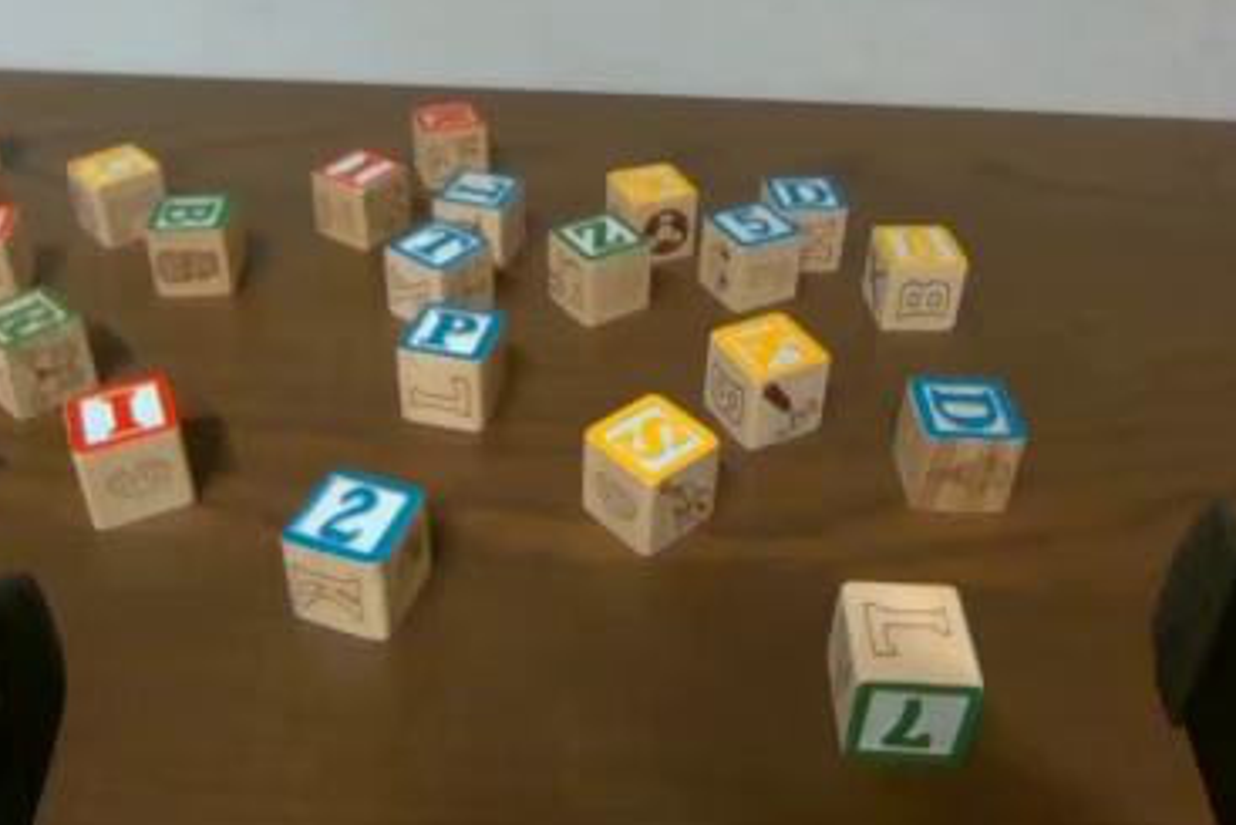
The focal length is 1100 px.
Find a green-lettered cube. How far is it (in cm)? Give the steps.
Location: (900, 641)
Endpoints: (905, 584), (905, 762)
Apparent span = 762 - 584 = 178 px
Real span: about 4.2 cm
Depth = focal length * real span / apparent span = 1100 * 4.2 / 178 = 26.0 cm
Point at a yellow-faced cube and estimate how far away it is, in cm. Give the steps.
Location: (648, 449)
Endpoints: (600, 522), (700, 422)
Apparent span = sqrt((700 - 600)^2 + (522 - 422)^2) = 141 px
Real span: about 4.2 cm
Depth = focal length * real span / apparent span = 1100 * 4.2 / 141 = 32.8 cm
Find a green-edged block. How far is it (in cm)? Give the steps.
Location: (917, 718)
Endpoints: (850, 723), (974, 723)
Apparent span = 974 - 850 = 124 px
Real span: about 2.9 cm
Depth = focal length * real span / apparent span = 1100 * 2.9 / 124 = 25.7 cm
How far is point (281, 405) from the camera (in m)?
0.375
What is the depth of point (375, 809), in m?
0.251
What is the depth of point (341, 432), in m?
0.365
